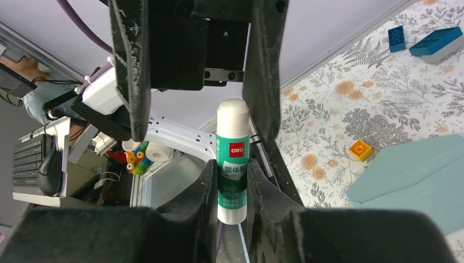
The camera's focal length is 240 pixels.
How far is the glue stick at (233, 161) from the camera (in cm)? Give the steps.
True span ≈ 1.7 cm
Endpoints: (217, 161), (247, 161)
Apparent span = 247 − 217 = 30 px
Depth = focal length × true span ÷ apparent span = 240 × 1.7 ÷ 30 = 13.6 cm
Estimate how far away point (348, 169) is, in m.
0.501
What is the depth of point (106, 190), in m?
2.374
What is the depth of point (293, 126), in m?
0.647
